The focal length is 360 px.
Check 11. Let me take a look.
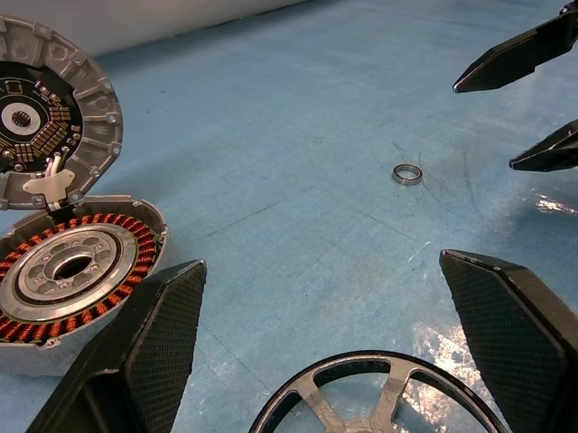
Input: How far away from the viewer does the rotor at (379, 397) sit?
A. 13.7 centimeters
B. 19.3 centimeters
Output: A
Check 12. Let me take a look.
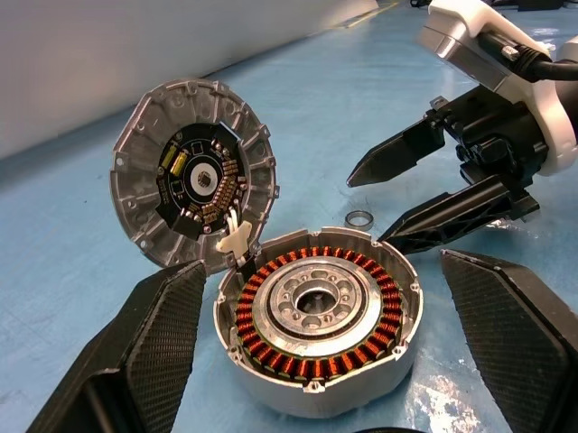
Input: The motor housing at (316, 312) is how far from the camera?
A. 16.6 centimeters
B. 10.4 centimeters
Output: A
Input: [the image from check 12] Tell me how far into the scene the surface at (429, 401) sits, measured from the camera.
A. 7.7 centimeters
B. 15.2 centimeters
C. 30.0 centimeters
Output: B
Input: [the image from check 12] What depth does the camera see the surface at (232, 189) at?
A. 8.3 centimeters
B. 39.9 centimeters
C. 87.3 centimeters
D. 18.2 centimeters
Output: D
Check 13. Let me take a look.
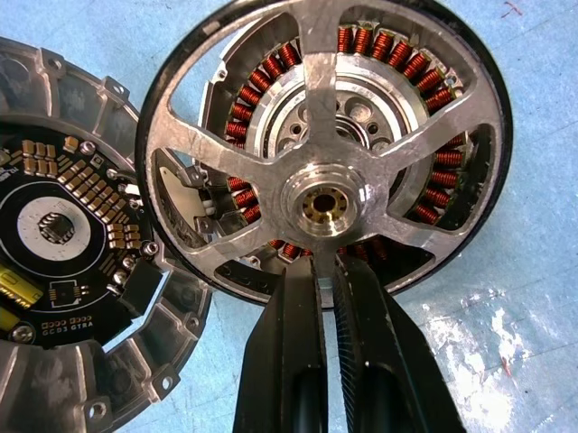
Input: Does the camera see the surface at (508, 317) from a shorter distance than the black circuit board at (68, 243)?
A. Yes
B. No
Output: B
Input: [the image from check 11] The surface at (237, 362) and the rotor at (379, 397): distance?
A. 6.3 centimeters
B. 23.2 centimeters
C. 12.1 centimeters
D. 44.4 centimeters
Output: A
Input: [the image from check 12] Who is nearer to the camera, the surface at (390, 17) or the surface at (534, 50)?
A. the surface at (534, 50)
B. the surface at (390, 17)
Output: A
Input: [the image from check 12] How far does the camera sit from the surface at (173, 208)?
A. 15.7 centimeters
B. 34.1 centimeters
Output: A
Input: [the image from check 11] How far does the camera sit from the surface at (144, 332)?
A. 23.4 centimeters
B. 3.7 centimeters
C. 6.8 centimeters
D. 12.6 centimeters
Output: C
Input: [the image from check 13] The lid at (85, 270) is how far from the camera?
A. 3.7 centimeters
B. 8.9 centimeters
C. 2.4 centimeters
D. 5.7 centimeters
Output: B
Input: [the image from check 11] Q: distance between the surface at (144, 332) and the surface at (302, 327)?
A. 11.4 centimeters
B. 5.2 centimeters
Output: A
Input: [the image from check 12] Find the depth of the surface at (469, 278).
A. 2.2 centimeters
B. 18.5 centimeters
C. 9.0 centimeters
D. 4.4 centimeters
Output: C
